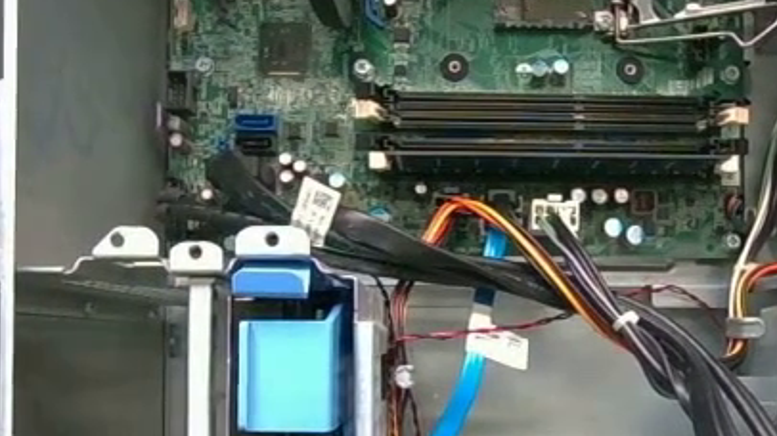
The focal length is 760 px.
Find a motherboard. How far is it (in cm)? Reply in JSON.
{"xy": [395, 37], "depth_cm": 31.7}
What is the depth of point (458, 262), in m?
0.258
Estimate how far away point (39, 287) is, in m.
0.218
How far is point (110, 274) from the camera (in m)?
0.189
